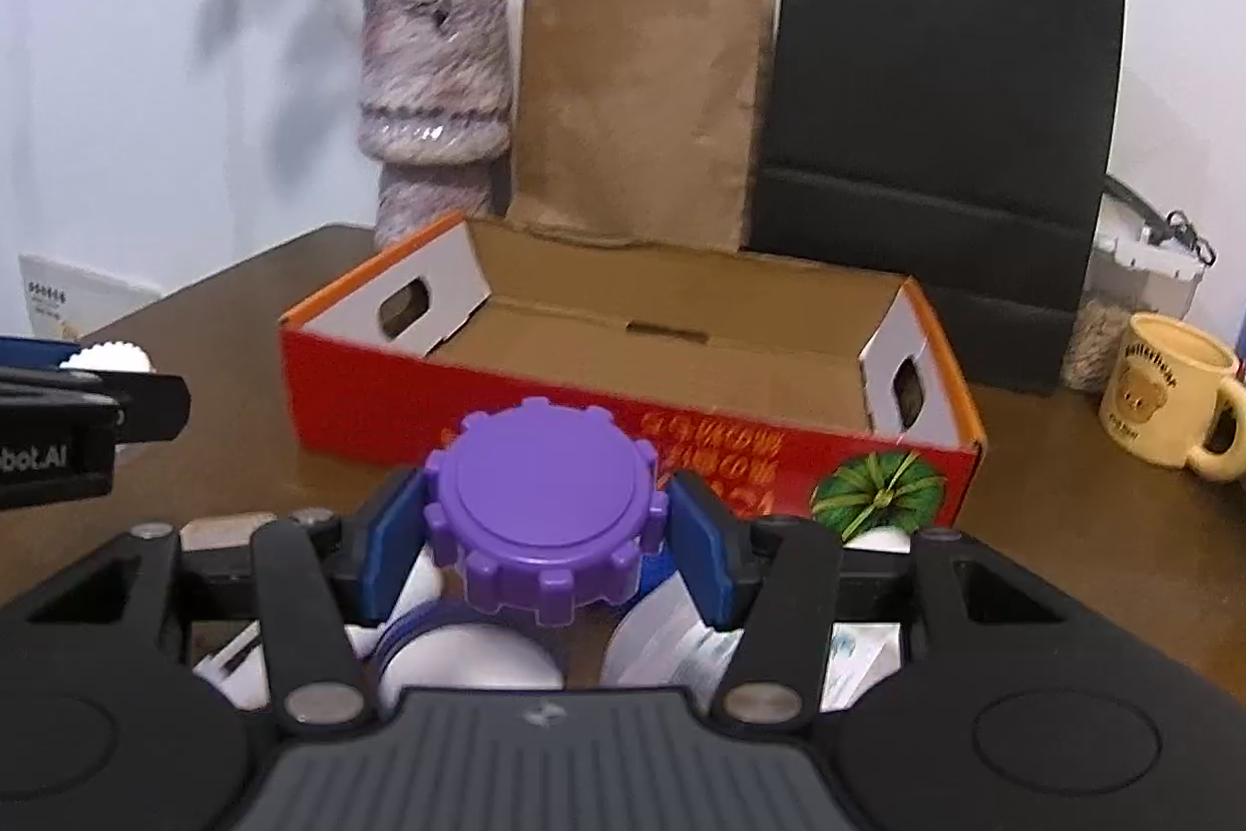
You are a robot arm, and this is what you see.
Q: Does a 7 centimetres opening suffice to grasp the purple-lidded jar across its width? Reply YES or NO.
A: YES
